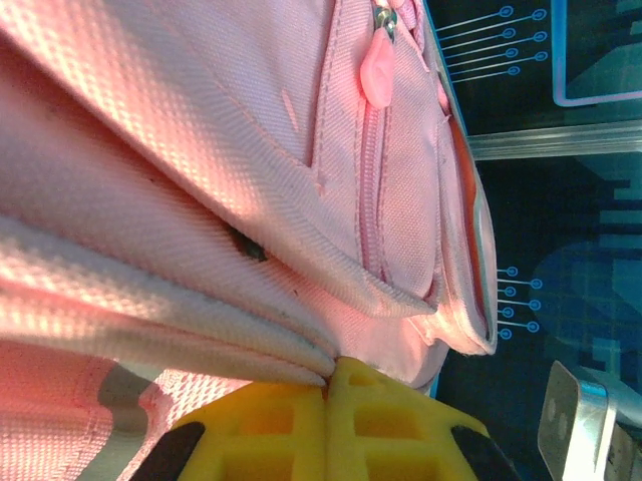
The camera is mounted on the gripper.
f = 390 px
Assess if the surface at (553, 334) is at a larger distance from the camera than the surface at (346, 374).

Yes

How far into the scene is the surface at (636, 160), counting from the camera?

65.4 cm

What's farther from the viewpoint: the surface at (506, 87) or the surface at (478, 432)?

The surface at (506, 87)

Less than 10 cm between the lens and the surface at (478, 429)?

Yes

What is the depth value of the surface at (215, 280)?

6.9 cm

